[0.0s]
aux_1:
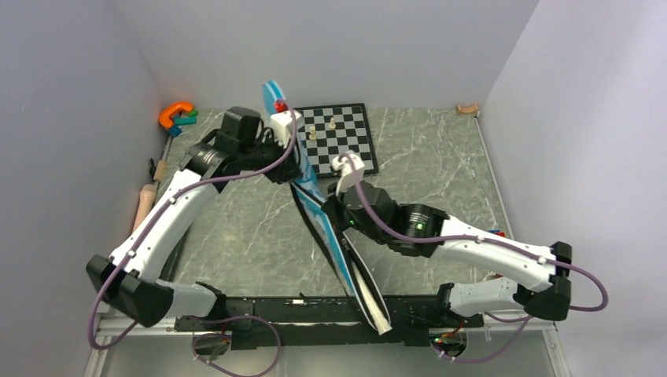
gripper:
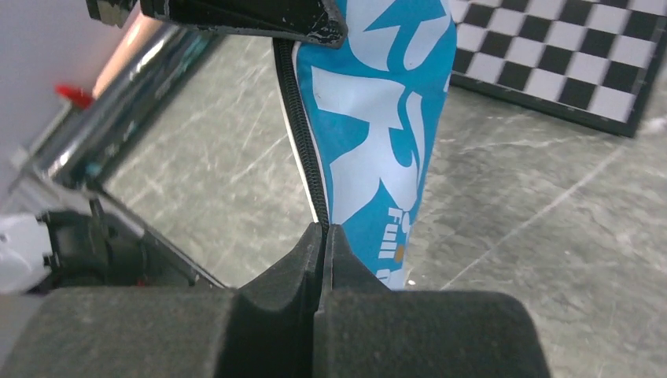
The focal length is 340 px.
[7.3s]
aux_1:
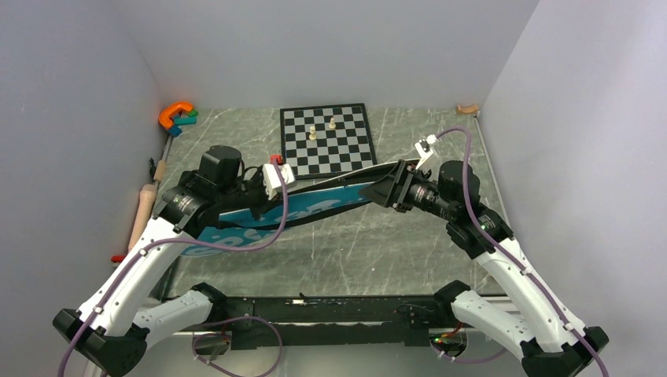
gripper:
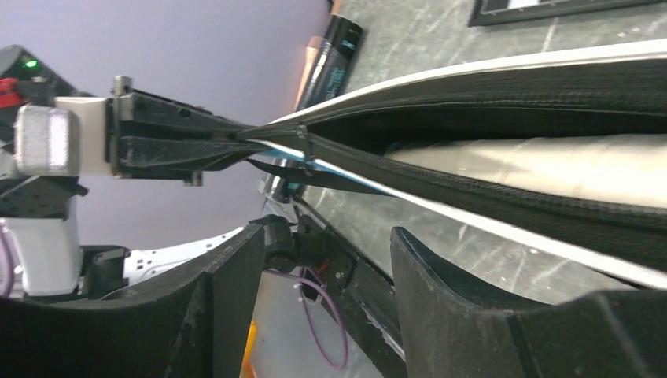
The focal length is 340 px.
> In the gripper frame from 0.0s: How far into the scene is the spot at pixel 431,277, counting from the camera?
15.6 inches
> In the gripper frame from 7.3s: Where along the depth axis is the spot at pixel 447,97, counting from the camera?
4.4 inches
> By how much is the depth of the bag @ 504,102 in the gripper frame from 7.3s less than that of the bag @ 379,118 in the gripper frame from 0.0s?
3.7 inches
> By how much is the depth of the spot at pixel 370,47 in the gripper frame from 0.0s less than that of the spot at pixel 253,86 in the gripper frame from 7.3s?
23.2 inches
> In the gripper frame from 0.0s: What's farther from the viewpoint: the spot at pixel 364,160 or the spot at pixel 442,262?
The spot at pixel 442,262
